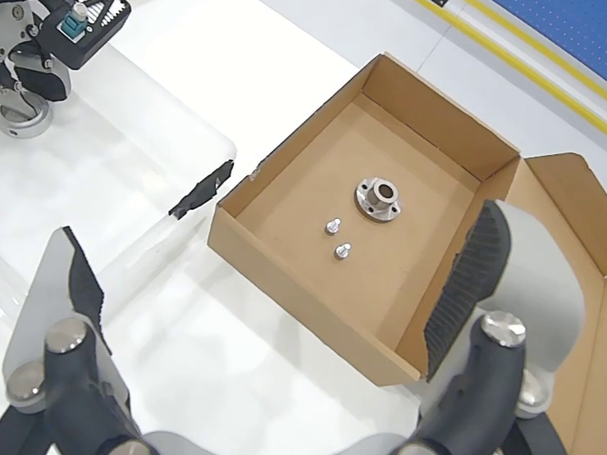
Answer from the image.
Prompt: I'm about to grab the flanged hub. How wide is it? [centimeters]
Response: Roughly 4.8 centimetres

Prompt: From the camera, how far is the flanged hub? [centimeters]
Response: Roughly 43.3 centimetres

